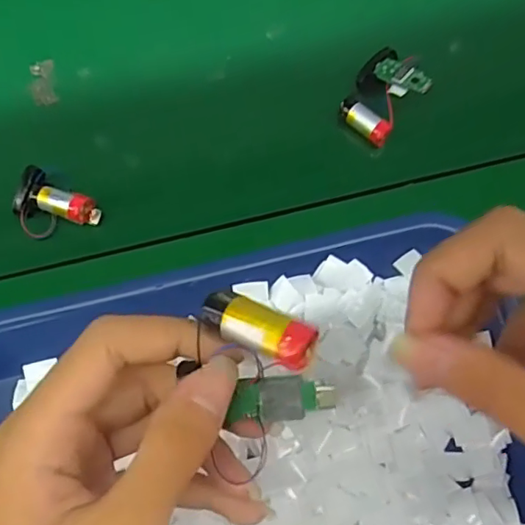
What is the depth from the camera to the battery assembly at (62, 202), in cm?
34.0
